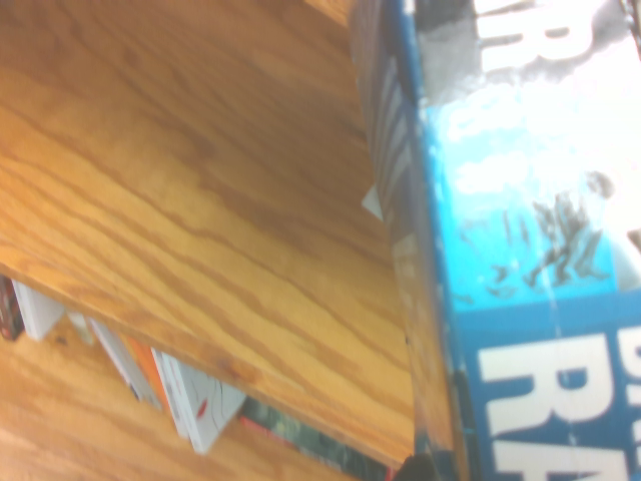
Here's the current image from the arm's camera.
Question: Check whether the distance from the camera to the spot at (x=385, y=265) is below 40 cm.
Answer: No.

Question: Check whether the distance from the camera to the spot at (x=114, y=295) is below 20 cm.
Answer: No.

Question: Check whether the distance from the camera to the spot at (x=294, y=378) is below 24 cm.
Answer: No.

